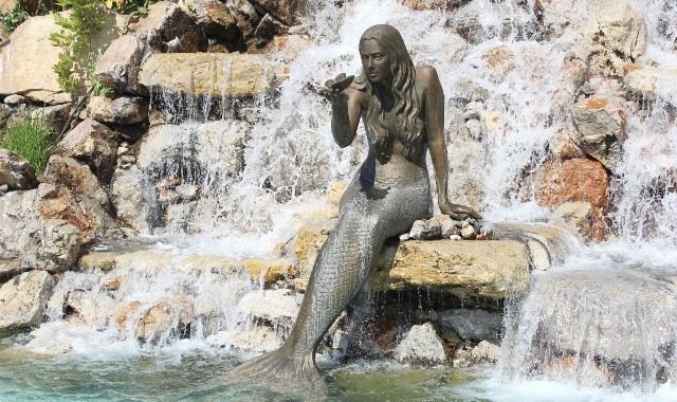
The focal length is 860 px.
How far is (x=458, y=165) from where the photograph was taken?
8141 millimetres

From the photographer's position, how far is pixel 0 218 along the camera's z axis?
747cm

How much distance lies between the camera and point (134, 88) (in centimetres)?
923

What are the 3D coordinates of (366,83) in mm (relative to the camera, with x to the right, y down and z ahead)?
(178, -748, 5445)

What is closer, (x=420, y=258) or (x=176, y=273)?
(x=420, y=258)

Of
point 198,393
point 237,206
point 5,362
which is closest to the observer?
point 198,393

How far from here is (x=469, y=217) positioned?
5.52m

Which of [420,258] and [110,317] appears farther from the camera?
[110,317]

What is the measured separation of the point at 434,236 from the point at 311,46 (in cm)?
574

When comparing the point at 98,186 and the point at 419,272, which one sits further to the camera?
the point at 98,186

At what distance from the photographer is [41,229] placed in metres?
6.90

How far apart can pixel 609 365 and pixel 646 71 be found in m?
4.57

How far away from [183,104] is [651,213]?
4852 millimetres

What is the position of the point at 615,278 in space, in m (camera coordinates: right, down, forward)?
(1.70, 0.48, 5.27)

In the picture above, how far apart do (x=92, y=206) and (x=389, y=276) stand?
4.05 m

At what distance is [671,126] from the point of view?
8.15 meters

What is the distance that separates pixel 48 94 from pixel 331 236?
5.87 m

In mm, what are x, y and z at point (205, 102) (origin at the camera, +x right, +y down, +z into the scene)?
(-1418, -1057, 9172)

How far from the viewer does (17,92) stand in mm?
9922

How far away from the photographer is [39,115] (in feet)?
31.4

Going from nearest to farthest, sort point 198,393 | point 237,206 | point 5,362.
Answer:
point 198,393 → point 5,362 → point 237,206

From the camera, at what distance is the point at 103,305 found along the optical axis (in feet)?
21.3

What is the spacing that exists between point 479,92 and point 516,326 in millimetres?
4143
